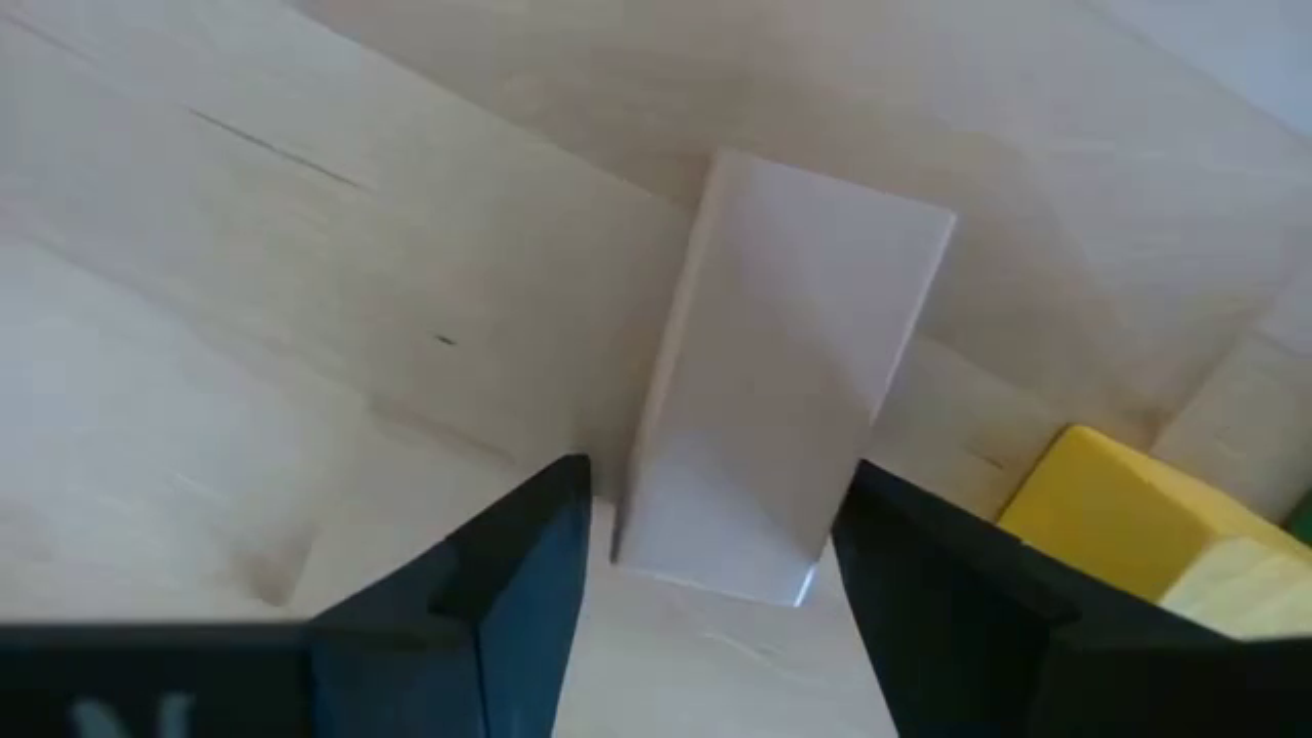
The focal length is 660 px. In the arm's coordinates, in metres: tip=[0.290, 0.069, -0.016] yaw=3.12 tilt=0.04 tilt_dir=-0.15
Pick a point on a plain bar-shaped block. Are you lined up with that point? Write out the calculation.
Plain bar-shaped block: pixel (790, 380)
Spot straight below the gripper: (717, 475)
Offset right in the picture ≈ 0.007 m
Offset up in the picture ≈ 0.024 m
Picture right, in the arm's axes = (cos(yaw), sin(yaw)) = (cos(3.12), sin(3.12)) = (-1.000, 0.022)
Picture up, in the arm's axes = (-sin(yaw), cos(yaw)) = (-0.022, -1.000)
Move = offset right × picture right + offset up × picture up = 0.007 × (-1.000, 0.022) + 0.024 × (-0.022, -1.000) = (-0.008, -0.024) m
New position = tip + move = (0.290, 0.069) + (-0.008, -0.024) = (0.282, 0.045) m
Length of the move = √((-0.008)² + (-0.024)²) = 0.025 m
Lined up (within 0.02 m)? 0.025 ≥ 0.02, so no
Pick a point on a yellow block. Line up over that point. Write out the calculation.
Yellow block: pixel (1149, 521)
Spot straight below the gripper: (717, 475)
Offset right in the picture ≈ 0.056 m
Offset up in the picture ≈ 0.006 m, ignoring height (the point only appears below the landing spot because of the viewpoint)
Picture right, in the arm's axes = (cos(yaw), sin(yaw)) = (cos(3.12), sin(3.12)) = (-1.000, 0.022)
Picture up, in the arm's axes = (-sin(yaw), cos(yaw)) = (-0.022, -1.000)
Move = offset right × picture right + offset up × picture up = 0.056 × (-1.000, 0.022) + 0.006 × (-0.022, -1.000) = (-0.056, -0.005) m
New position = tip + move = (0.290, 0.069) + (-0.056, -0.005) = (0.234, 0.064) m
Length of the move = √((-0.056)² + (-0.005)²) = 0.056 m
Lined up before moving (within 0.02 m)? 0.056 ≥ 0.02, so no
